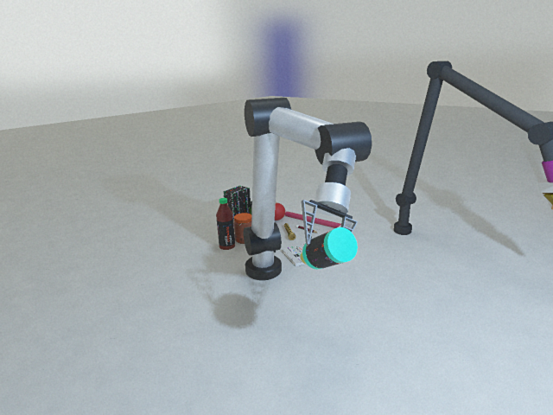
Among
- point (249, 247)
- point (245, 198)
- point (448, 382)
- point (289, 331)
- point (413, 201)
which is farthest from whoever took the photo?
point (245, 198)

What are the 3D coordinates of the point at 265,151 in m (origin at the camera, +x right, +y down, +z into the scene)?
(-0.029, -0.150, 1.005)

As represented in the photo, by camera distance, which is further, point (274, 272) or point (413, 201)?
point (413, 201)

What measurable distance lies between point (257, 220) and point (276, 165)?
0.190m

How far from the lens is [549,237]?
1442mm

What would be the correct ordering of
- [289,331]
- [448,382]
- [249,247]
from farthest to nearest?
[249,247]
[289,331]
[448,382]

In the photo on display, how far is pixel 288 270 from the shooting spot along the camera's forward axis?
50.32 inches

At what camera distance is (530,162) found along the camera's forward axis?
7.893 ft

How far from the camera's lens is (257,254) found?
1.217 m

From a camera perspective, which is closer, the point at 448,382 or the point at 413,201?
the point at 448,382

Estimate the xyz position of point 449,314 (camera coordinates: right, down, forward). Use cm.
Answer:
(48.1, 29.6, 103.5)

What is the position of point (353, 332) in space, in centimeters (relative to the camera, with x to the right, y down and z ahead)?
(20.3, 32.8, 97.9)

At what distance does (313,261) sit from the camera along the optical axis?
759mm

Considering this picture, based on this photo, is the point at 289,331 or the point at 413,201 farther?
the point at 413,201

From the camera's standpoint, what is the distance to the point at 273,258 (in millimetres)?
1252

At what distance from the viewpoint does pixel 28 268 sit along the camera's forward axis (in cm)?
134.5

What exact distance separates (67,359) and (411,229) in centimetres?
124.2

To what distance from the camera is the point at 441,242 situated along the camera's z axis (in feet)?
4.693

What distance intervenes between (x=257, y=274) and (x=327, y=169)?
50.9 centimetres

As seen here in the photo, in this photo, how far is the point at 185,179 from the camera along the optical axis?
2.309 metres

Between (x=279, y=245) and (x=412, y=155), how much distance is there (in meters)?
0.606

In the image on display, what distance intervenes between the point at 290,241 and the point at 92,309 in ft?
2.387

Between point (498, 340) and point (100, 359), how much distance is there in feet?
3.256
